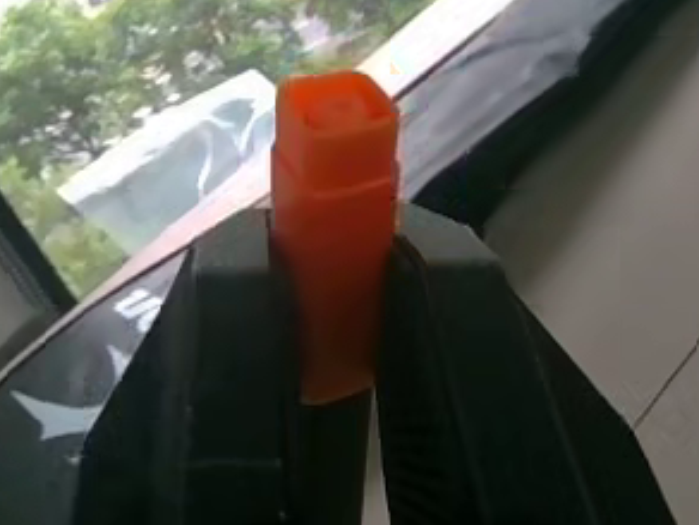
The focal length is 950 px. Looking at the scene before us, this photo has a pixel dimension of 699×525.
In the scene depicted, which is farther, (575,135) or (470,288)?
(575,135)

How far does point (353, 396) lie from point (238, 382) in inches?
1.15

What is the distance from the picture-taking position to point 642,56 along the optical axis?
0.51m

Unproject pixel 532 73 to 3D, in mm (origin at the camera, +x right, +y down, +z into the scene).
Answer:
(89, -94, 473)

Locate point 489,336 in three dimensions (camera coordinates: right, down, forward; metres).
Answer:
(0.011, 0.006, 0.075)

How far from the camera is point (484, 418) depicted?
6.8cm

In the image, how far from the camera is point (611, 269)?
404 mm

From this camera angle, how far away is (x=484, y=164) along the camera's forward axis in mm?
445

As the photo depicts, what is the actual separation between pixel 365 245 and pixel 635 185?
376 mm

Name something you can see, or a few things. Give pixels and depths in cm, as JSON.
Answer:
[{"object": "pen", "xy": [331, 240], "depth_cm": 8.4}]

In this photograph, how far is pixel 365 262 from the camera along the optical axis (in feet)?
0.28

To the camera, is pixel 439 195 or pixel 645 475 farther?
pixel 439 195

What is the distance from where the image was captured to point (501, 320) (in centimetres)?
7.7

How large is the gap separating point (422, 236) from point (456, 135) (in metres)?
0.36

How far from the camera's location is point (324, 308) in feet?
0.29

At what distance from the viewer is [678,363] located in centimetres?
35.6

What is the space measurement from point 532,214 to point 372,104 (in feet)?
1.23
